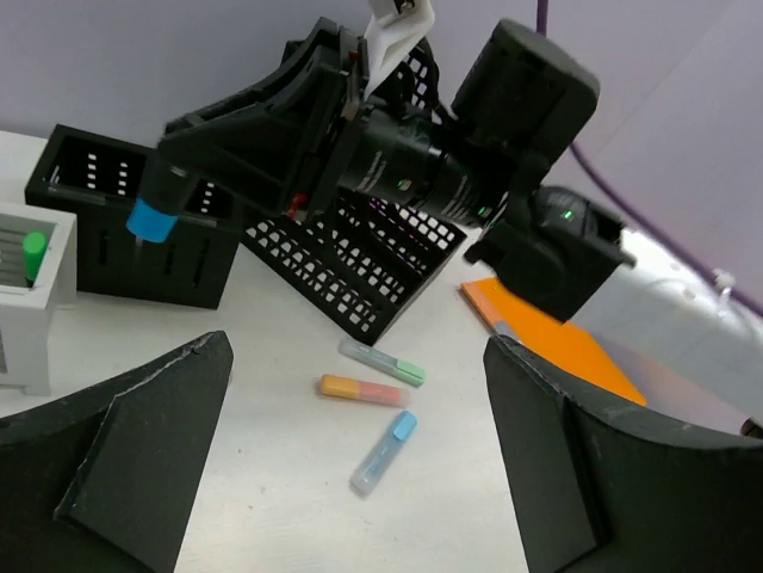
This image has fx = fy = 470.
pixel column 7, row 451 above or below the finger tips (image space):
Below.
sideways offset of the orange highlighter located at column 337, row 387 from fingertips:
Left by 36 millimeters.
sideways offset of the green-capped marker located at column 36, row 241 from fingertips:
Left by 264 millimeters.
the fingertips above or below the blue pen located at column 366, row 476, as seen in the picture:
Above.
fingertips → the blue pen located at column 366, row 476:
389 millimeters.
